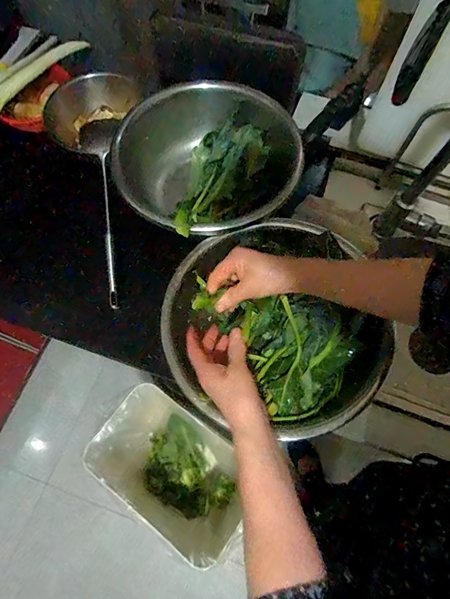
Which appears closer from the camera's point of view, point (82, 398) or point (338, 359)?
point (338, 359)

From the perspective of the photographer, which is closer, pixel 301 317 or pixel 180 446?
pixel 301 317

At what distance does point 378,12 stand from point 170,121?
440 millimetres

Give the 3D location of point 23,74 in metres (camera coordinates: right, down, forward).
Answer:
(-0.413, -0.463, 0.730)

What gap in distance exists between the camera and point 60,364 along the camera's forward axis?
1351 mm

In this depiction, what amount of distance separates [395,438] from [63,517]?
119.7cm

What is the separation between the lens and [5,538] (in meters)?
1.116

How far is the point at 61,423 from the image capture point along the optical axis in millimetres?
1337

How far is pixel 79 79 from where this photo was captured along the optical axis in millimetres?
718

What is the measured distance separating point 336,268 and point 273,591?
332 mm

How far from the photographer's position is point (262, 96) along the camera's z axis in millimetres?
661

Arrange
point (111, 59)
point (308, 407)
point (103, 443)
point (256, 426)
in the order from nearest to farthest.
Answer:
1. point (256, 426)
2. point (308, 407)
3. point (103, 443)
4. point (111, 59)

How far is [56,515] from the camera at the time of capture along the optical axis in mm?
1215

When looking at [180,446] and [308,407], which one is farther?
[180,446]

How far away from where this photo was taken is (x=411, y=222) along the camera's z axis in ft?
2.108

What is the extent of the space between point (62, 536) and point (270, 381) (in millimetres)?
1166

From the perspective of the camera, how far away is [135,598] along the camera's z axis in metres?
1.179

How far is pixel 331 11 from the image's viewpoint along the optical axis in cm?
69.5

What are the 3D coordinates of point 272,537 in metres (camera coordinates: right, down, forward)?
(0.044, 0.221, 0.330)

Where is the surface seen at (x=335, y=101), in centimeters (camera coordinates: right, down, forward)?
(23.5, -42.1, 75.4)

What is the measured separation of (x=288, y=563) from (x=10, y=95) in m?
0.904

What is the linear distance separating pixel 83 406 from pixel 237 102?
1215 millimetres

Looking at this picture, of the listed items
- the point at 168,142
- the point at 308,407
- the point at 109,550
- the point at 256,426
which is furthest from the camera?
the point at 109,550
